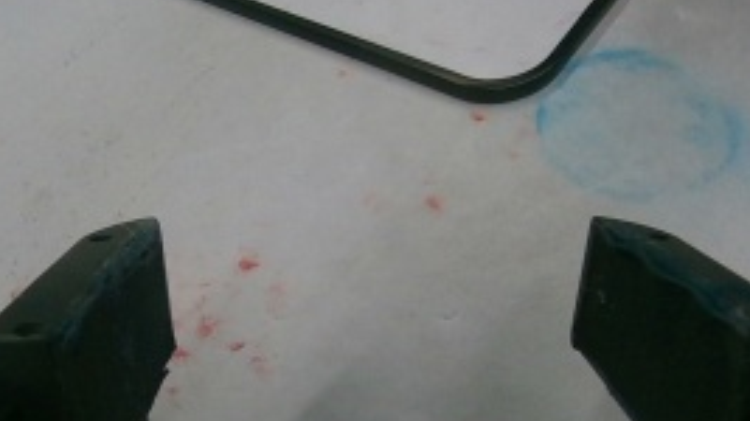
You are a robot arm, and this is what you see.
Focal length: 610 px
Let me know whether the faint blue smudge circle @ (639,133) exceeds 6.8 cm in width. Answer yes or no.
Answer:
No
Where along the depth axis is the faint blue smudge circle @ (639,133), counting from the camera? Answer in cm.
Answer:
14.5
